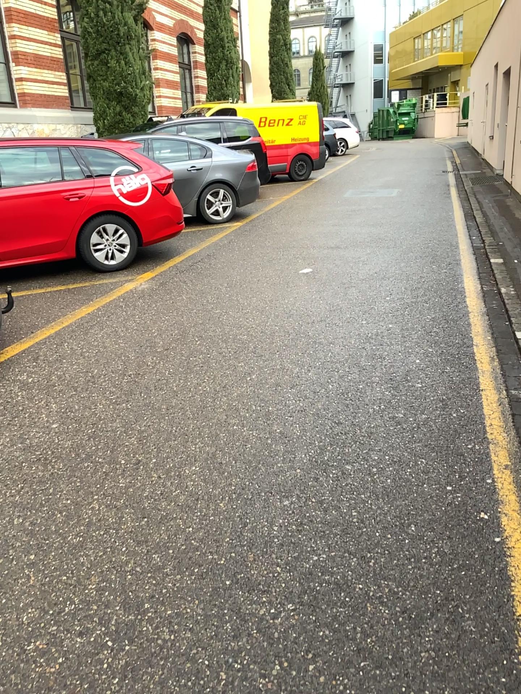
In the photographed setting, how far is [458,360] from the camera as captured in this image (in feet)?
12.3

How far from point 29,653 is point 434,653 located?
4.07 feet

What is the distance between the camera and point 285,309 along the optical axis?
4867mm

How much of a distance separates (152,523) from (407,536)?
3.32ft

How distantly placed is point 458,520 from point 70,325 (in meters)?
3.51

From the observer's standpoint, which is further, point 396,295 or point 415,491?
point 396,295

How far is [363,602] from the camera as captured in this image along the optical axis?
192cm

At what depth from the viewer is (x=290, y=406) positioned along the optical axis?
3.27 meters

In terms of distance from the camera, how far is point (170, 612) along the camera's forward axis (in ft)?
6.27

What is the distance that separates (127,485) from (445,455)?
1.48 meters

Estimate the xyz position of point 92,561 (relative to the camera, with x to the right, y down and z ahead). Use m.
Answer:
(-0.62, 0.83, 2.15)

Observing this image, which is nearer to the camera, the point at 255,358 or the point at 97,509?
the point at 97,509

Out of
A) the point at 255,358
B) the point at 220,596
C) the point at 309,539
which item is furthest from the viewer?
the point at 255,358

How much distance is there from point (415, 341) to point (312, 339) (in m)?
0.73

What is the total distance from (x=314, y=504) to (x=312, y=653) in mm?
730

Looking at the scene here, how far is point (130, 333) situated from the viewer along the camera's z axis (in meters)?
4.53

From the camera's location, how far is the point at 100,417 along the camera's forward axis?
323cm

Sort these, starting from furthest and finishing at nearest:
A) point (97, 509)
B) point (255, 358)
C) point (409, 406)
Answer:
point (255, 358) > point (409, 406) > point (97, 509)

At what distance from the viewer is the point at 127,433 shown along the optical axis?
3041 mm

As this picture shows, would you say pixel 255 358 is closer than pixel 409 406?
No

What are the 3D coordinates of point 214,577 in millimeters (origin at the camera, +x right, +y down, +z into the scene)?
(-160, 848, 2053)

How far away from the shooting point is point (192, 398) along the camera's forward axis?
3.41 meters

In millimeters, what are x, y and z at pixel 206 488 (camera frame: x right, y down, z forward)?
(-235, 660, 2559)
